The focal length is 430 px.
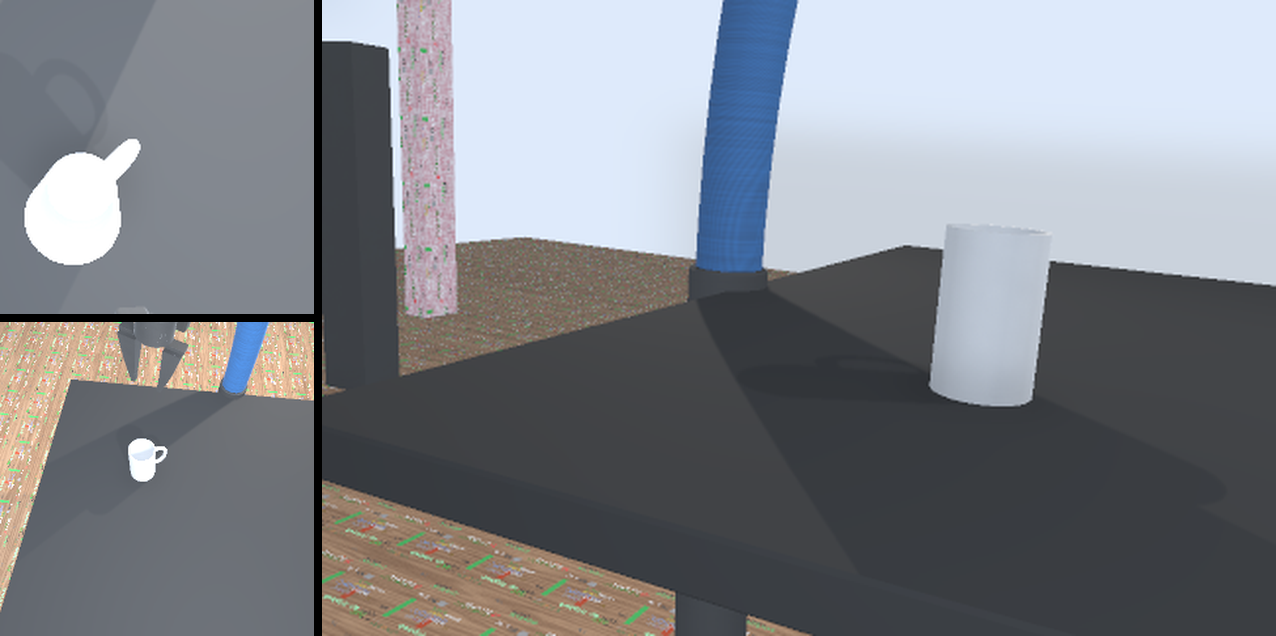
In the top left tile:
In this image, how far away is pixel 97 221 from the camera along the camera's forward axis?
0.388 meters

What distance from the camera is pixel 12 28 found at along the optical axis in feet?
1.236

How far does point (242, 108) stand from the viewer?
0.413m

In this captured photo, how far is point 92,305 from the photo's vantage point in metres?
0.422

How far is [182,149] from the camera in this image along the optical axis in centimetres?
41.1

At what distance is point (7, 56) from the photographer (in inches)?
14.95

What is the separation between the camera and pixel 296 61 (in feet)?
1.358
